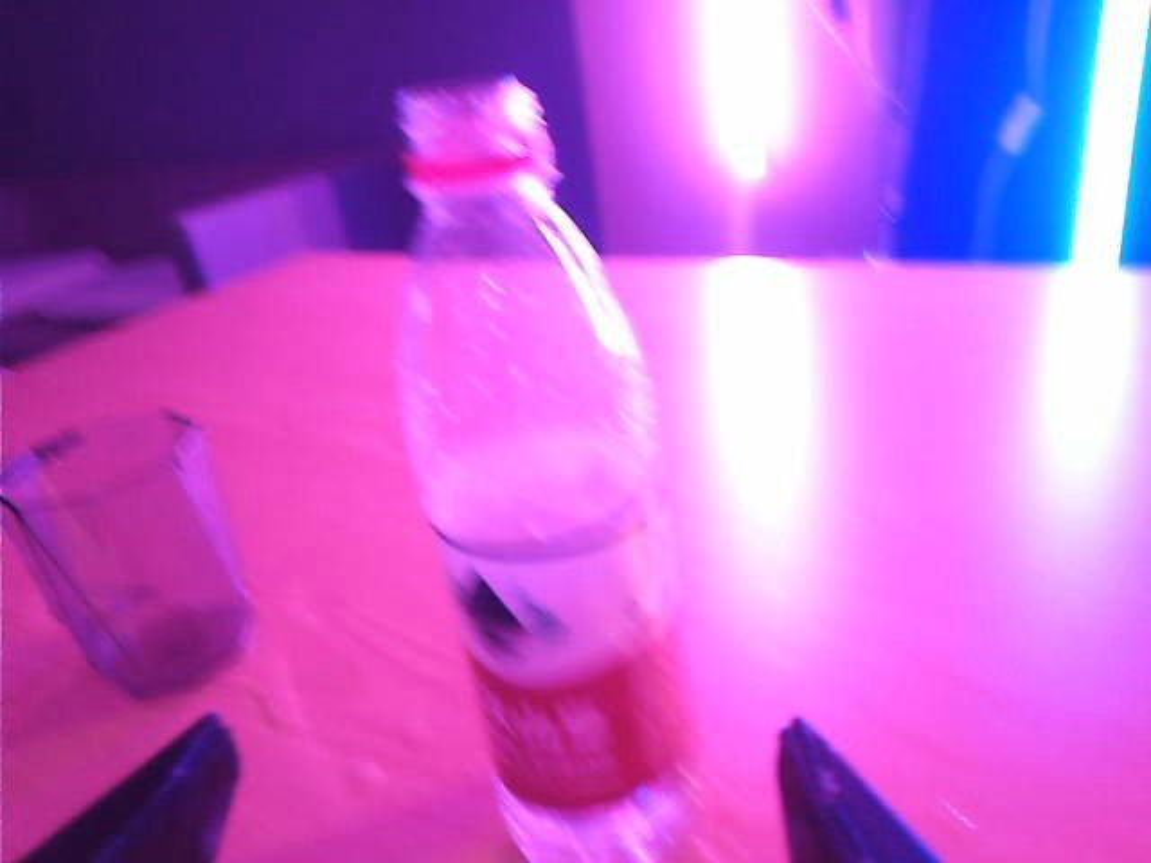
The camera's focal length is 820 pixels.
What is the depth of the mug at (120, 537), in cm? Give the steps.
True span: about 12.5 cm
Edge pixels: (87, 427), (167, 694)
Span in pixels = sqrt((167 - 87)^2 + (694 - 427)^2) = 279 px
Depth = focal length * true span / span in pixels = 820 * 12.5 / 279 = 36.7 cm
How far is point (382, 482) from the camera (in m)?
0.517
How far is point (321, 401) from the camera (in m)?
0.645
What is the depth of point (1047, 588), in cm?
35.5
